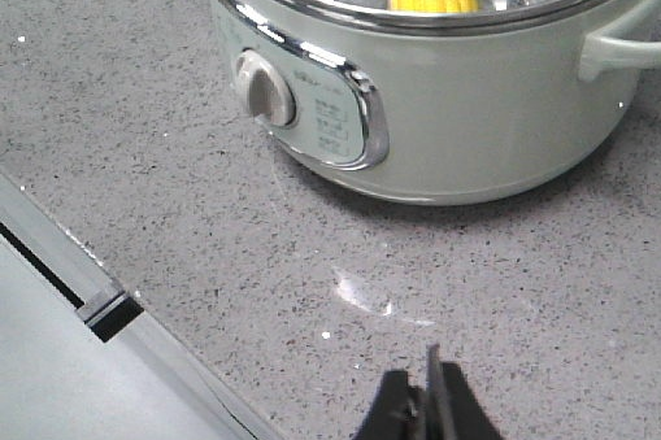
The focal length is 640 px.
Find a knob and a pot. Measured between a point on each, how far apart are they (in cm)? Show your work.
Knob: at (266, 97), depth: about 31.9 cm
Pot: at (422, 108), depth: about 29.0 cm
Difference in the image plane: about 7.8 cm
Depth difference = 31.9 - 29.0 = 2.9 cm
Straight-line distance = sqrt(difference in the image plane^2 + depth difference^2) = sqrt(7.8^2 + 2.9^2) = 8.3 cm
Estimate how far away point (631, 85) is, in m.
0.338
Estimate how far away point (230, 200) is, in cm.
38.6
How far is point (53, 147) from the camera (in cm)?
41.4
